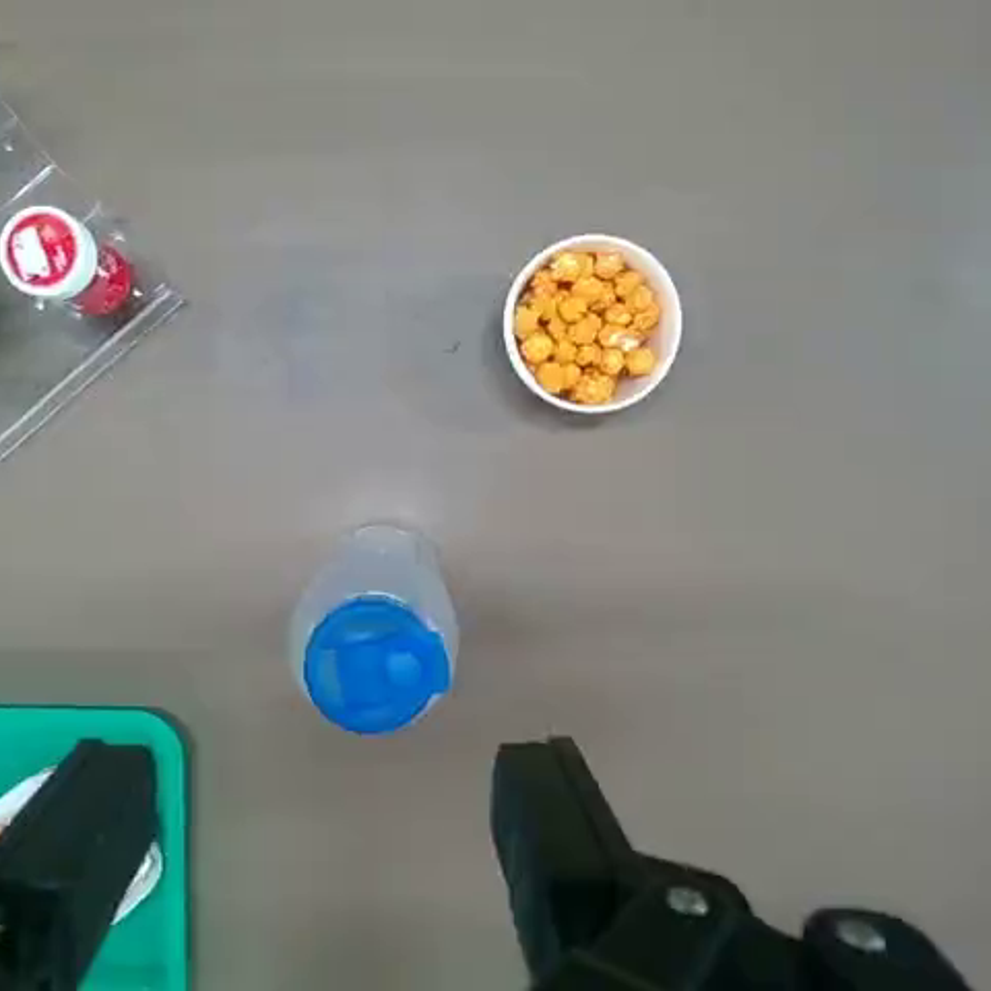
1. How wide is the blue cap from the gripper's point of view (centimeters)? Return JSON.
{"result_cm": 6.3}
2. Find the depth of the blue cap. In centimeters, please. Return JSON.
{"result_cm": 36.2}
